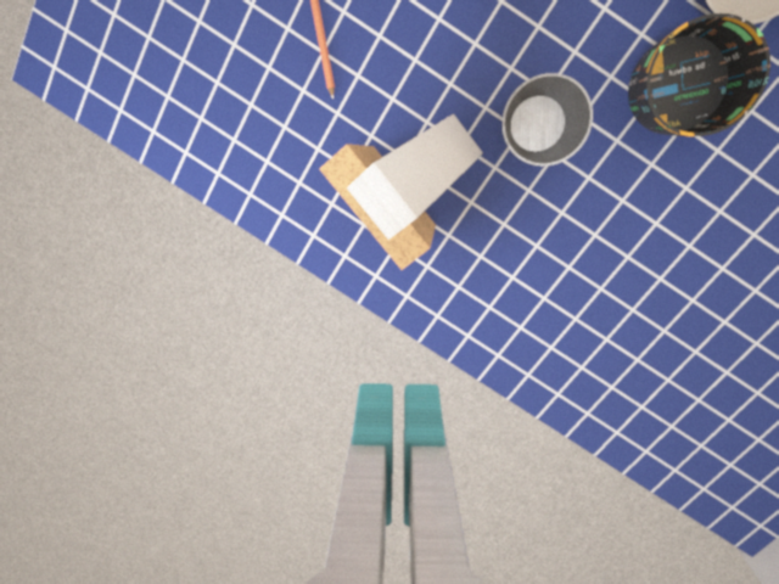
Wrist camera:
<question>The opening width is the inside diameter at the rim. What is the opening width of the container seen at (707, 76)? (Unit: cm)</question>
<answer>10.4 cm</answer>
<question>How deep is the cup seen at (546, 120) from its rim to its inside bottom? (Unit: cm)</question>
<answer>5.7 cm</answer>
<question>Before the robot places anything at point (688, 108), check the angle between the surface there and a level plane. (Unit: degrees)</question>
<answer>0 deg</answer>
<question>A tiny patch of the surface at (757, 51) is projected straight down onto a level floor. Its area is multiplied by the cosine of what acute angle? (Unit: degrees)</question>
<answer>88 deg</answer>
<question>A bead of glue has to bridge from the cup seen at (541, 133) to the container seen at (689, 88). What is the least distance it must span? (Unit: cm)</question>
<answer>5.2 cm</answer>
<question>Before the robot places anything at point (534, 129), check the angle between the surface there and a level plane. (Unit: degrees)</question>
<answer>0 deg</answer>
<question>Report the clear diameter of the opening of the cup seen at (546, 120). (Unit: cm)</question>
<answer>8.6 cm</answer>
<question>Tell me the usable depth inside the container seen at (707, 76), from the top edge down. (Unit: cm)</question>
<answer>5.9 cm</answer>
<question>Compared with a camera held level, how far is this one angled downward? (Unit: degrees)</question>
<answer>72 deg</answer>
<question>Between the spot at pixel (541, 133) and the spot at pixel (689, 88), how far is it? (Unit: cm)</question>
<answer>16.0 cm</answer>
